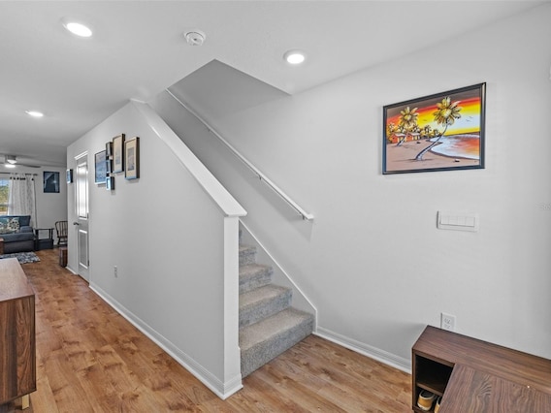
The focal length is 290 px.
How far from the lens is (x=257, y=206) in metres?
3.04

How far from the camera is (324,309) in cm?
255

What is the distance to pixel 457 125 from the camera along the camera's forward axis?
5.99 feet

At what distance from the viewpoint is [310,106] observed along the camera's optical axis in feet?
8.42

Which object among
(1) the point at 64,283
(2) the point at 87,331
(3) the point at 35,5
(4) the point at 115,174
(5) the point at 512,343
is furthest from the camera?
(1) the point at 64,283

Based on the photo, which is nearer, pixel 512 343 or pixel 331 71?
pixel 512 343

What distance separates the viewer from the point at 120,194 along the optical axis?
3.10m

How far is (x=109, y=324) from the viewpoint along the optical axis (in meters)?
2.81

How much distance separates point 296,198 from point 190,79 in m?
1.86

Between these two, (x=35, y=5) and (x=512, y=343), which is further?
(x=512, y=343)

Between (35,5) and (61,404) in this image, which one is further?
(61,404)

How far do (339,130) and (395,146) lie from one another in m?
0.49

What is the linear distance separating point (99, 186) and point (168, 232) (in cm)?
190

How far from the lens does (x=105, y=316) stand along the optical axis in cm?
299

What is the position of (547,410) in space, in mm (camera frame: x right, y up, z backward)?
(1018, -766, -1133)

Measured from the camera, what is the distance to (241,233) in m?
3.29

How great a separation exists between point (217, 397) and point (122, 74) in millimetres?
2434

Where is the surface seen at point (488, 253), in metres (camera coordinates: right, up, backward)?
(1.25, -0.28, -1.77)

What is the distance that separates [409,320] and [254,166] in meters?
1.94

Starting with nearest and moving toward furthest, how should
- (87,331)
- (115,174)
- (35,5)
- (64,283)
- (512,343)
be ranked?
(35,5), (512,343), (87,331), (115,174), (64,283)

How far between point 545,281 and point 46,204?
1012cm

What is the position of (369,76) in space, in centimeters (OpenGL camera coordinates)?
(70, 98, -222)

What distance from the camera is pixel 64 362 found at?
2158 mm
